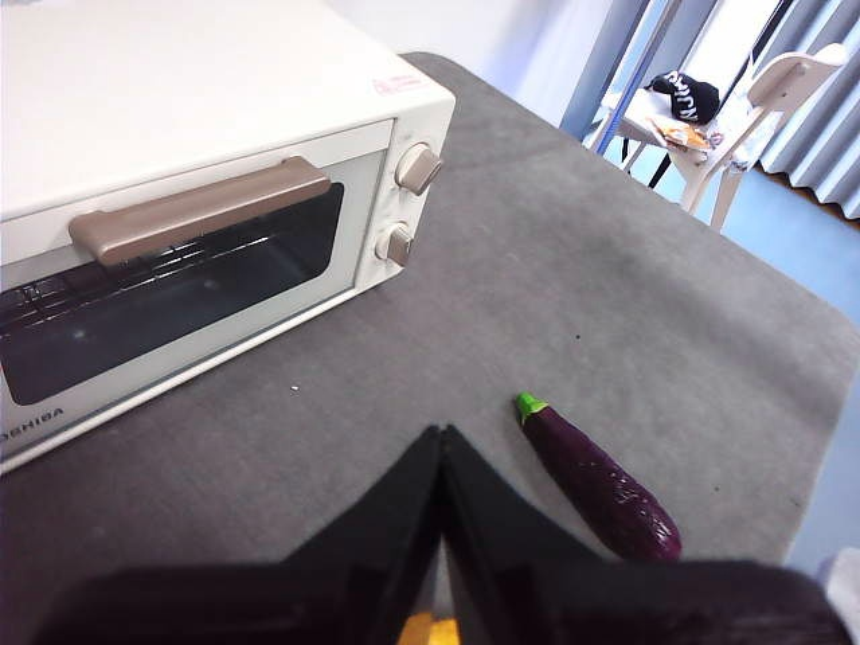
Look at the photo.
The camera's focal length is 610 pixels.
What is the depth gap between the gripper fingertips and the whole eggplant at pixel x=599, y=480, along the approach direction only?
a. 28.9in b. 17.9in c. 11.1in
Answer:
c
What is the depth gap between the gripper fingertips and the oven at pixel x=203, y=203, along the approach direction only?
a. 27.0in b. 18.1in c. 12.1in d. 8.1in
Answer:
d
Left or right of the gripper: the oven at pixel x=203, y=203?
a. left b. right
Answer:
a
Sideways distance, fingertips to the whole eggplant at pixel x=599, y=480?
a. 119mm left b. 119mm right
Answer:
b
